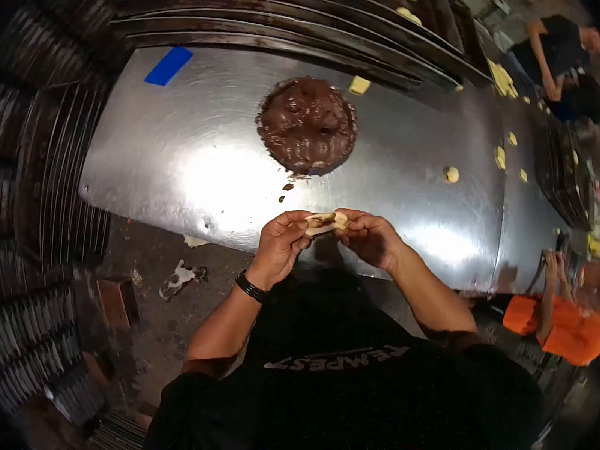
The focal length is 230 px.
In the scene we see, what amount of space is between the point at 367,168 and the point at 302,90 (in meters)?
0.210

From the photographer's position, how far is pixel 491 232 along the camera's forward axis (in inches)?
20.43

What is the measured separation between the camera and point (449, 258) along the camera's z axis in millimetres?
492

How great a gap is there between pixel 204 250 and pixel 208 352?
0.982 meters

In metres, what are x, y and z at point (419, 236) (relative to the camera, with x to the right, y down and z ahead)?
(0.272, 0.028, 0.478)

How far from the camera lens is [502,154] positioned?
0.517 m

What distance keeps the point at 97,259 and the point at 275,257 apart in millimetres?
1384

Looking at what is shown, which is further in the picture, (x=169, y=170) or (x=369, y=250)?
(x=169, y=170)

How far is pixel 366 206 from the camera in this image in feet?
1.518

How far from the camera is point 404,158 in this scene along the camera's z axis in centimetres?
47.6

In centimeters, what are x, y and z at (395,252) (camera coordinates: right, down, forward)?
(15.3, 4.5, 34.8)

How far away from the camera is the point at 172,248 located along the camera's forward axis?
3.783 ft

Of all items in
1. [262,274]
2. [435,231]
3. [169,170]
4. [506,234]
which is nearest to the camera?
[262,274]

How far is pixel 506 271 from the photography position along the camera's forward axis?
53.6 cm

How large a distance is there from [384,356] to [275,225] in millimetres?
252

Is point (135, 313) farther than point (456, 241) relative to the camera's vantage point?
Yes

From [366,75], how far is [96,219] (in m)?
1.440

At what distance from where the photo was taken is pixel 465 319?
0.283 m

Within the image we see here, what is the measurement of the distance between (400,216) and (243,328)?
0.386 metres

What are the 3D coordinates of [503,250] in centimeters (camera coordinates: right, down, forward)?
(66.6, 8.9, 53.2)

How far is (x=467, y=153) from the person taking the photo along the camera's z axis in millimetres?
497

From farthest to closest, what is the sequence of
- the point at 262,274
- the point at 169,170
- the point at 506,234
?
1. the point at 506,234
2. the point at 169,170
3. the point at 262,274

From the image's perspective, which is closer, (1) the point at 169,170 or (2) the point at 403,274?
(2) the point at 403,274
